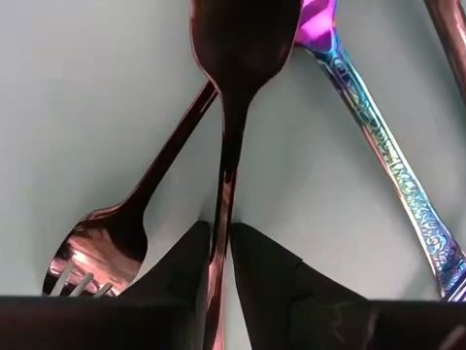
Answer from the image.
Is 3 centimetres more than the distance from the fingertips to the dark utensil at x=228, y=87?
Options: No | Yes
No
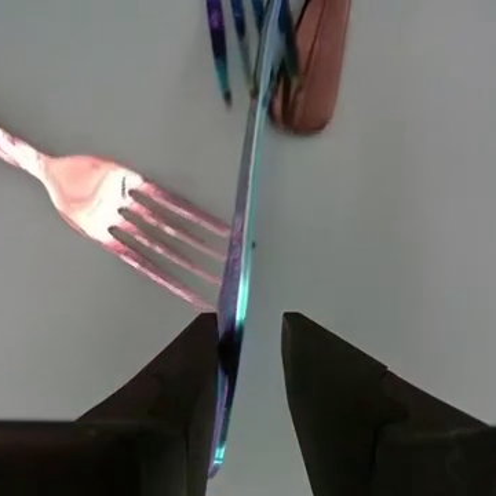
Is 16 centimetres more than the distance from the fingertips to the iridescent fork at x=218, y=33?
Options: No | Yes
Yes
